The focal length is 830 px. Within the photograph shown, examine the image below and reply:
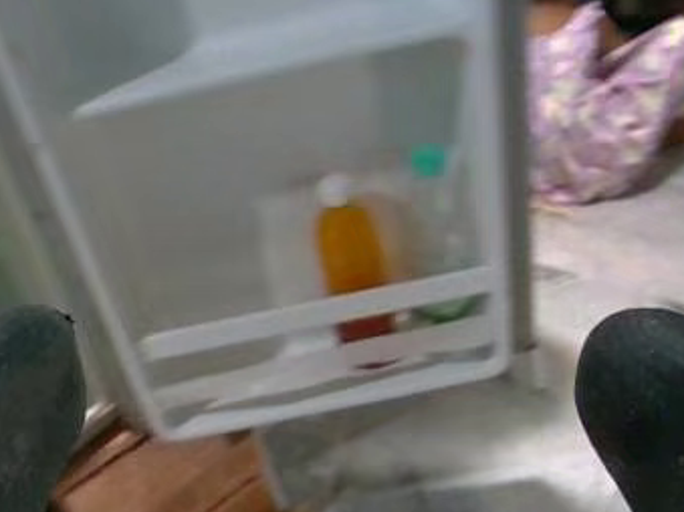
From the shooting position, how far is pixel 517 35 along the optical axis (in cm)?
65.4

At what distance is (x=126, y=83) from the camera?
63.4 cm

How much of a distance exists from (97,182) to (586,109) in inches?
38.89

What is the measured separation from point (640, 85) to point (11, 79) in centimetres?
112.4

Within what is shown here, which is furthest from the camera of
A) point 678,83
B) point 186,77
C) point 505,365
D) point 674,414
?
point 678,83

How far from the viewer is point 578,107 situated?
4.652ft

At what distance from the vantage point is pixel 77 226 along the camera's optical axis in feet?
2.129

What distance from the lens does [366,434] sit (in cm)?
109.2

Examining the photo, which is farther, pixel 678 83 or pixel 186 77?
pixel 678 83

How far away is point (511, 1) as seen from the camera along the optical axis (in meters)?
0.624

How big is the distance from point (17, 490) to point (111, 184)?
60.9 centimetres

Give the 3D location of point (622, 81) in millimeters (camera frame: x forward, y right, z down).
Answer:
(1418, 462, -288)

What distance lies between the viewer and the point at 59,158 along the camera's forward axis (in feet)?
2.034

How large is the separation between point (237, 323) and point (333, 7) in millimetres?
280

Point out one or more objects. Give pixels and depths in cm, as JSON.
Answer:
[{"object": "orange bottle", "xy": [354, 259], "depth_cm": 74.1}]

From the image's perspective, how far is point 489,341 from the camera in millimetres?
768

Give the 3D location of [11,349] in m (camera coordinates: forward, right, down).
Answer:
(0.077, -0.032, 0.009)

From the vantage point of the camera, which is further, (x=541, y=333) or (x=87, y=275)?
(x=541, y=333)
